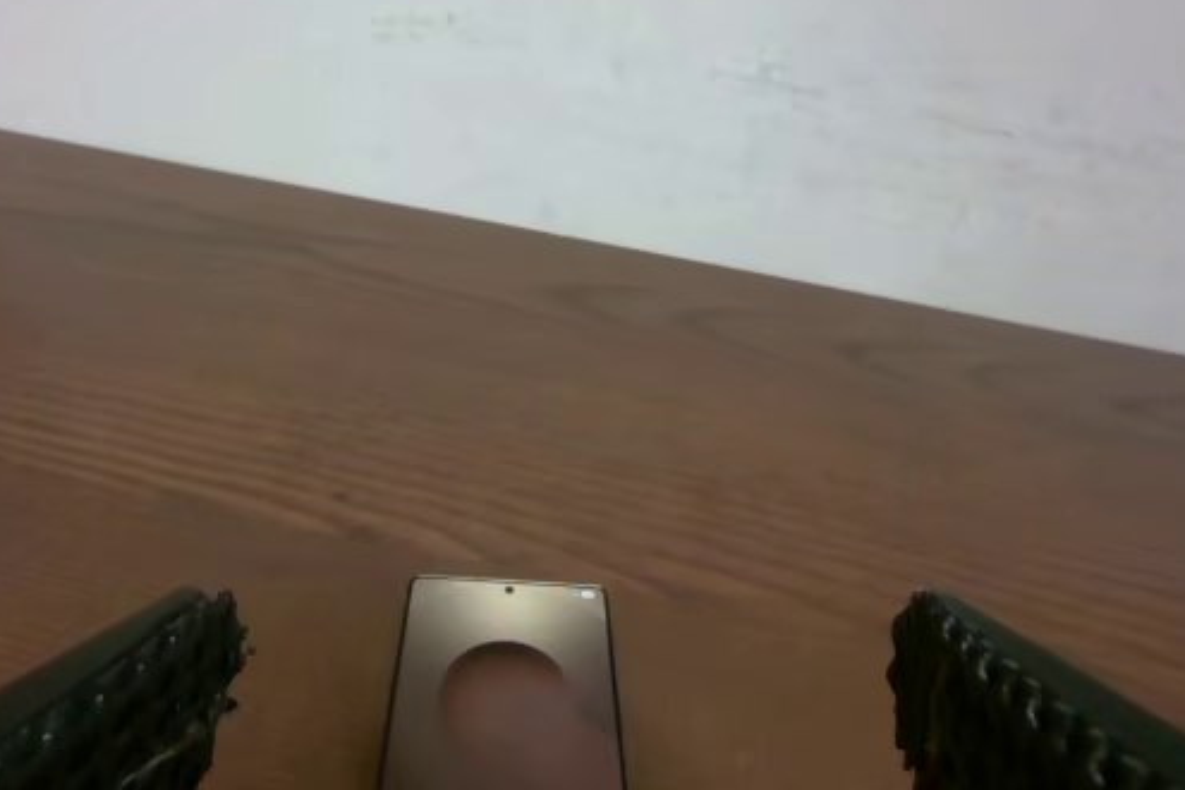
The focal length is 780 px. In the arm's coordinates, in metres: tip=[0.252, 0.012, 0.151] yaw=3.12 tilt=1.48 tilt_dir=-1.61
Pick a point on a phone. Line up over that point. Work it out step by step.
Phone: pixel (501, 714)
Going straight down, the gripper lands: below the picture
Gap right in the picture ≈ 0.005 m
Gap up in the picture ≈ 0.097 m
Picture right, in the arm's axes = (cos(yaw), sin(yaw)) = (cos(3.12), sin(3.12)) = (-1.000, 0.022)
Picture up, in the arm's axes = (-sin(yaw), cos(yaw)) = (-0.022, -1.000)
Move = gap right × picture right + gap up × picture up = 0.005 × (-1.000, 0.022) + 0.097 × (-0.022, -1.000) = (-0.007, -0.097) m
Target = tip + move = (0.252, 0.012) + (-0.007, -0.097) = (0.245, -0.085) m
Length of the move = √((-0.007)² + (-0.097)²) = 0.097 m
Already lined up (within 0.02 m)? 0.097 ≥ 0.02, so no
